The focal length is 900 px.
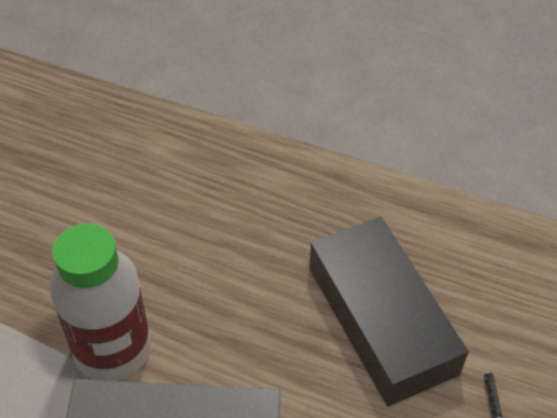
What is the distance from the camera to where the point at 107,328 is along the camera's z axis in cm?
46.2

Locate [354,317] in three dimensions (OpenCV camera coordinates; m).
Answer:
(0.043, 0.061, 0.502)

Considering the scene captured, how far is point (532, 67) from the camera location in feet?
5.36

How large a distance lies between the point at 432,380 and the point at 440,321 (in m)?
0.03

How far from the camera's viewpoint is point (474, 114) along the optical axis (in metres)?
1.56

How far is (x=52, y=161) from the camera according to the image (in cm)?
60.6

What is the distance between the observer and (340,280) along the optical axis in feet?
1.69

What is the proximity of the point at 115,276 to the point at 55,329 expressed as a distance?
99 millimetres

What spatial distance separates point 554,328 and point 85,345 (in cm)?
27.3

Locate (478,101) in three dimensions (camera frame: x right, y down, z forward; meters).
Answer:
(0.354, -0.190, 1.578)

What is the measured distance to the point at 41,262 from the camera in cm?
55.6

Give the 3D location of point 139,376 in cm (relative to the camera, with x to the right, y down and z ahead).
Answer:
(-7.9, 9.5, 51.0)

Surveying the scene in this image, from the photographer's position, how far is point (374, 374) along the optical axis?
1.644ft

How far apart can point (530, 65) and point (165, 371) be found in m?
1.29

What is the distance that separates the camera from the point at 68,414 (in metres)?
0.42

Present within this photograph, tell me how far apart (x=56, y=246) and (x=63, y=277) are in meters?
0.02

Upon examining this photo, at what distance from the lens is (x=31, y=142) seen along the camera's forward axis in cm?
61.6
